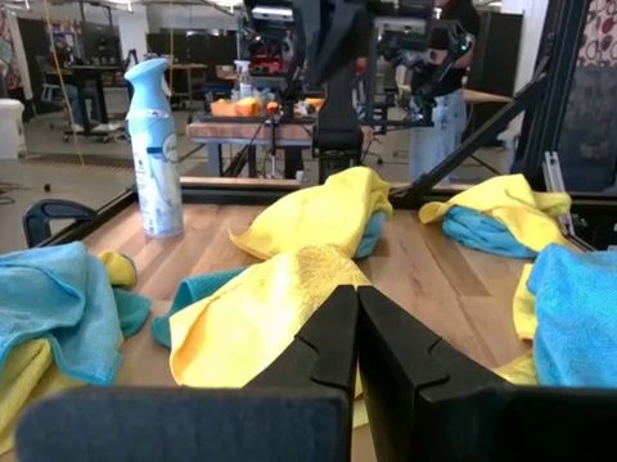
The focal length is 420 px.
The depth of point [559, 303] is 0.35 m.
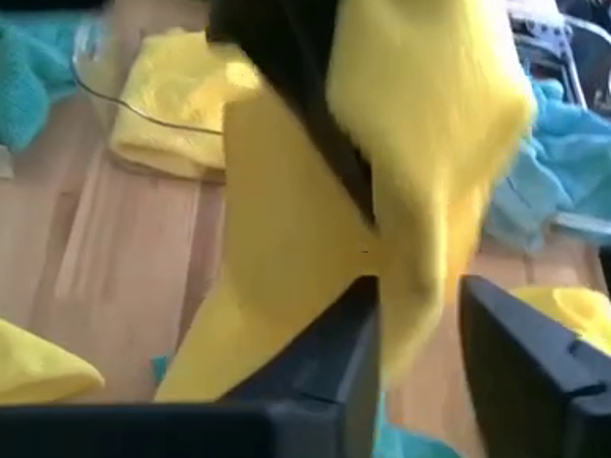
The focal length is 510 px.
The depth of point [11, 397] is 0.35 m.
